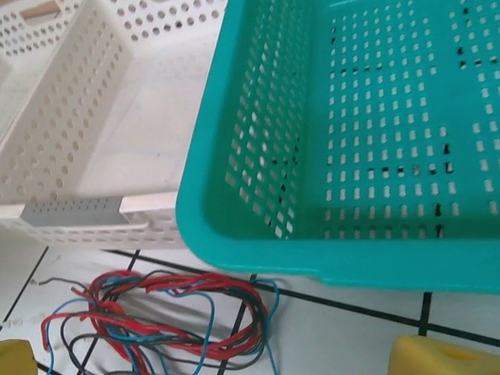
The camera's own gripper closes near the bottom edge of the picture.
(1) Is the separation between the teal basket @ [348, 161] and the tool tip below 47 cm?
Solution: Yes.
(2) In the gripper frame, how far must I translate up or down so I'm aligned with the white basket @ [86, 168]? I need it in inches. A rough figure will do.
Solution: Shift 2 in down.
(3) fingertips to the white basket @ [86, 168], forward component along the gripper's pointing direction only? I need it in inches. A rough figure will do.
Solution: Looks like 11 in.
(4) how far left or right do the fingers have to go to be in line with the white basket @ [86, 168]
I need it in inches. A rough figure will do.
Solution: It's 5 in left.
